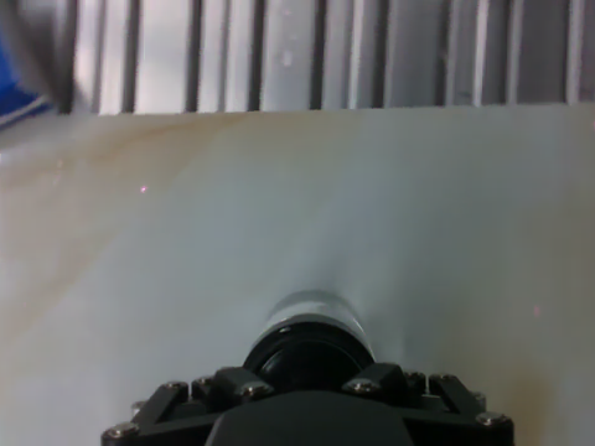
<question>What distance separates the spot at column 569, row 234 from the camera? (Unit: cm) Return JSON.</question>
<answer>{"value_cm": 35.1}</answer>
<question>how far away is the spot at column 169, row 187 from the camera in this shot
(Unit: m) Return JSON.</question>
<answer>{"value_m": 0.360}</answer>
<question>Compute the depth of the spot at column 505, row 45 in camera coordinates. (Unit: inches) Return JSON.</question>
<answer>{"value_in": 13.9}</answer>
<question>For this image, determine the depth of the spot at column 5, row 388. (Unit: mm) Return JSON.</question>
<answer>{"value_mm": 364}</answer>
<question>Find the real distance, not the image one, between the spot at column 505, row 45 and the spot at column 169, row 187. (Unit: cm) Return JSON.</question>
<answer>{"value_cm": 23.3}</answer>
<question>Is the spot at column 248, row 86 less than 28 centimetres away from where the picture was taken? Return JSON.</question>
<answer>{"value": false}</answer>
